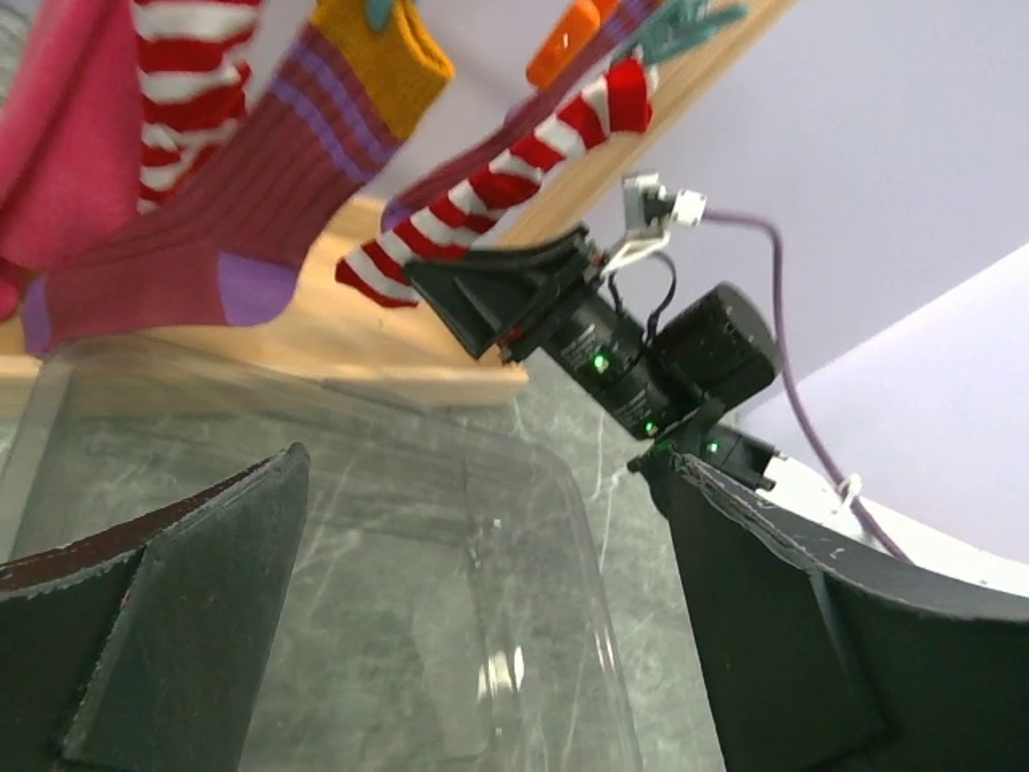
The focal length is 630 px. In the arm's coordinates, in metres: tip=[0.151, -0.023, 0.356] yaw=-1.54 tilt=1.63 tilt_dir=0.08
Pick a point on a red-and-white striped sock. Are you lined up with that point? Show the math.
Red-and-white striped sock: pixel (613, 105)
Going straight down, the gripper lands at: (106, 758)
Gap right in the picture ≈ 0.056 m
Gap up in the picture ≈ 0.255 m
Picture right, in the arm's axes = (cos(yaw), sin(yaw)) = (cos(-1.54), sin(-1.54)) = (0.031, -1.000)
Picture up, in the arm's axes = (-sin(yaw), cos(yaw)) = (1.000, 0.031)
Move = gap right · picture right + gap up · picture up = 0.056 · (0.031, -1.000) + 0.255 · (1.000, 0.031) = (0.257, -0.048) m
New position = tip + move = (0.151, -0.023) + (0.257, -0.048) = (0.408, -0.071) m
Length of the move = √(0.257² + (-0.048)²) = 0.261 m
Lined up (within 0.02 m)? 0.261 ≥ 0.02, so no
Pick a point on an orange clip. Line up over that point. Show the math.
Orange clip: pixel (569, 32)
Going straight down, the gripper lands at: (106, 758)
Gap right in the picture ≈ 0.008 m
Gap up in the picture ≈ 0.236 m
Picture right, in the arm's axes = (cos(yaw), sin(yaw)) = (cos(-1.54), sin(-1.54)) = (0.031, -1.000)
Picture up, in the arm's axes = (-sin(yaw), cos(yaw)) = (1.000, 0.031)
Move = gap right · picture right + gap up · picture up = 0.008 · (0.031, -1.000) + 0.236 · (1.000, 0.031) = (0.236, -0.001) m
New position = tip + move = (0.151, -0.023) + (0.236, -0.001) = (0.387, -0.024) m
Length of the move = √(0.236² + (-0.001)²) = 0.236 m
Already lined up (within 0.02 m)? 0.236 ≥ 0.02, so no
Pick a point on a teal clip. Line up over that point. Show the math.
Teal clip: pixel (680, 24)
Going straight down, the gripper lands at: (106, 758)
Gap right in the picture ≈ 0.058 m
Gap up in the picture ≈ 0.269 m
Picture right, in the arm's axes = (cos(yaw), sin(yaw)) = (cos(-1.54), sin(-1.54)) = (0.031, -1.000)
Picture up, in the arm's axes = (-sin(yaw), cos(yaw)) = (1.000, 0.031)
Move = gap right · picture right + gap up · picture up = 0.058 · (0.031, -1.000) + 0.269 · (1.000, 0.031) = (0.271, -0.050) m
New position = tip + move = (0.151, -0.023) + (0.271, -0.050) = (0.422, -0.073) m
Length of the move = √(0.271² + (-0.050)²) = 0.276 m
Already lined up (within 0.02 m)? 0.276 ≥ 0.02, so no
